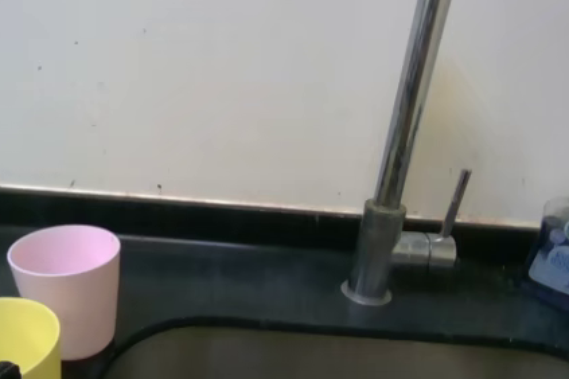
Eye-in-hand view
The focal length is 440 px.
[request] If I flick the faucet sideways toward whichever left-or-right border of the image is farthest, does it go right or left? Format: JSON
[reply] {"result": "left"}
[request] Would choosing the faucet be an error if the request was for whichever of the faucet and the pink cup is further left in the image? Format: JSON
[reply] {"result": "yes"}
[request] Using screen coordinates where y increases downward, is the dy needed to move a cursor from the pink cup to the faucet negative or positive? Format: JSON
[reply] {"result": "negative"}
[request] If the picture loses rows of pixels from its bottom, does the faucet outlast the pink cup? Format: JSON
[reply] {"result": "yes"}
